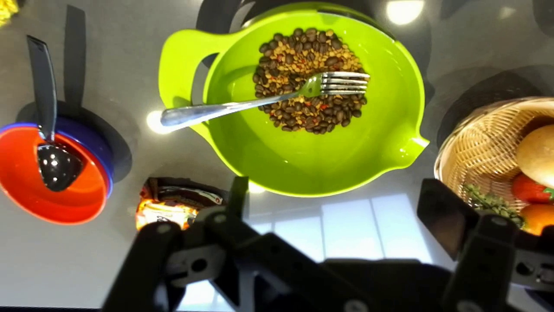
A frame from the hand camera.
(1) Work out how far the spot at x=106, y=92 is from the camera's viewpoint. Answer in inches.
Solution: 14.6 inches.
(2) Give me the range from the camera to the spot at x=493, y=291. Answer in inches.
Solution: 2.9 inches.
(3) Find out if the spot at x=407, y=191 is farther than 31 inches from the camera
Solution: No.
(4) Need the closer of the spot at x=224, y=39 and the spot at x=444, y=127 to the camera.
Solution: The spot at x=224, y=39.
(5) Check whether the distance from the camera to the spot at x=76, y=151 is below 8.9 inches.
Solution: No.
